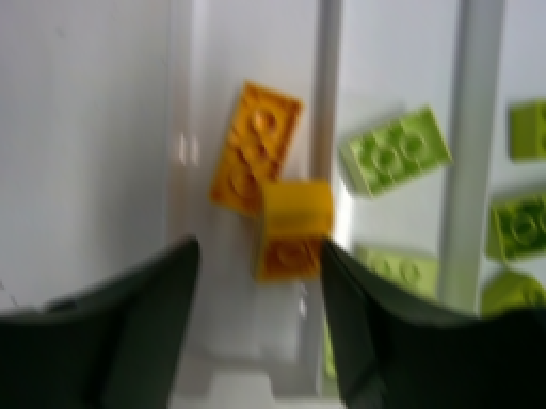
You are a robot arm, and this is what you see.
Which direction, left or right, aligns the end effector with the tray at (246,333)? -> left
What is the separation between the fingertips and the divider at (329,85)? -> 102 mm
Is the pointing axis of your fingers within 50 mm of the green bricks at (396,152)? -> no
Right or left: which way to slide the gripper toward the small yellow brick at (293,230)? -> right
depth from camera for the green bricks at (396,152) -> 176 mm
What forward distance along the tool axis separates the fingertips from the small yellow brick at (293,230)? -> 5 mm
